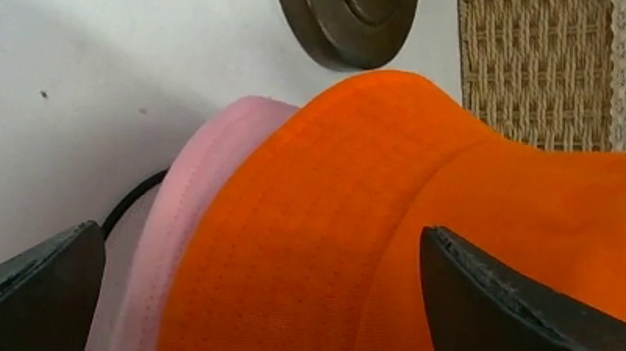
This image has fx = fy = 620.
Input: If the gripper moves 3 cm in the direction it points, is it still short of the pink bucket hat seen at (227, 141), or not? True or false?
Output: True.
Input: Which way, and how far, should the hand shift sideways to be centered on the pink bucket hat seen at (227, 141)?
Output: Left by 1.4 cm.
